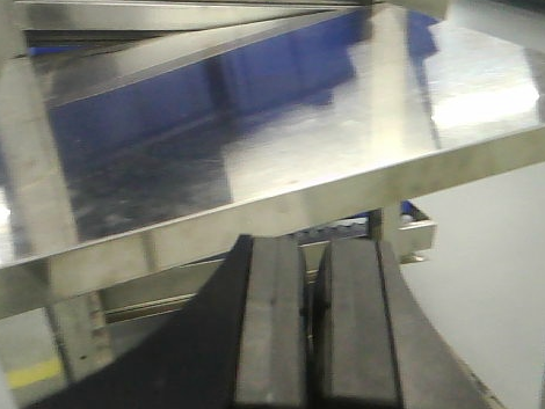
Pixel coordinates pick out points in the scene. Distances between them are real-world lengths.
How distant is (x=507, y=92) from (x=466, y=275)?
1.121 m

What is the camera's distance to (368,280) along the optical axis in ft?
0.328

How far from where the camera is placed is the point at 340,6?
868 mm

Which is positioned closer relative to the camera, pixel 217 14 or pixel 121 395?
pixel 121 395

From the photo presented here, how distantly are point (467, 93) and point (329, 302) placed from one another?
1.696 ft

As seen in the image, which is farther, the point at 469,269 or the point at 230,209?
the point at 469,269

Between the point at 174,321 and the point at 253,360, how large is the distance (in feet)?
0.052

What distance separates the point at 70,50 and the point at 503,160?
608mm

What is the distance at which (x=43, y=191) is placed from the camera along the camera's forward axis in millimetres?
429

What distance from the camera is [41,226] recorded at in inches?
15.25

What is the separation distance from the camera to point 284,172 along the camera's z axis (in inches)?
17.09

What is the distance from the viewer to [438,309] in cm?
148.4

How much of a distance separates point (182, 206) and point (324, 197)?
10.3 centimetres

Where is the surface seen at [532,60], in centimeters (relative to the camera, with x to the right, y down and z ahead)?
(29.6, -16.3, 63.3)

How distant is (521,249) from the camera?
65.56 inches

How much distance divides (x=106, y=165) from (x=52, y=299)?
0.413 feet

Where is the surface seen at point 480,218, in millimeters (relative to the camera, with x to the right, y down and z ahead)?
(662, 44, 1814)

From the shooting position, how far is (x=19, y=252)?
14.31 inches

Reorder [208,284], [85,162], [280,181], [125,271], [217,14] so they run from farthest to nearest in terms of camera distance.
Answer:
[217,14] → [85,162] → [280,181] → [125,271] → [208,284]

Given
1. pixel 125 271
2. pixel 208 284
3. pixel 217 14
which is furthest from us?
pixel 217 14

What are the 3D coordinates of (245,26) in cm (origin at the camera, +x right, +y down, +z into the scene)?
(-4.2, -27.4, 86.0)

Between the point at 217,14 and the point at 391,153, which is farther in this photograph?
the point at 217,14

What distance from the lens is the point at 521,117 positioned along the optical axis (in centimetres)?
50.1
